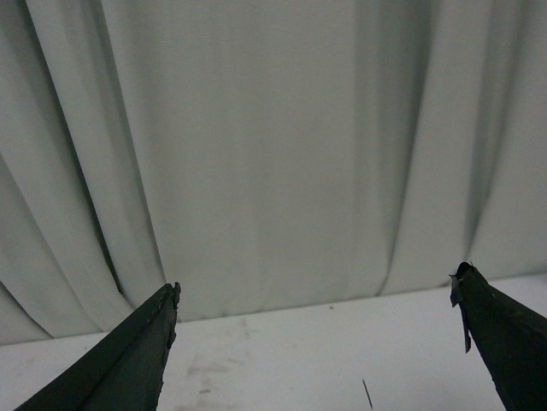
Seen from the camera, the curtain at x=273, y=153 lies at a depth of forty centimetres.
Seen from the camera, the spot at pixel x=397, y=151 lies at a depth of forty-two centimetres.
A string stretched from the spot at pixel x=402, y=359 to the curtain at x=273, y=153 would measure thirty-three centimetres.
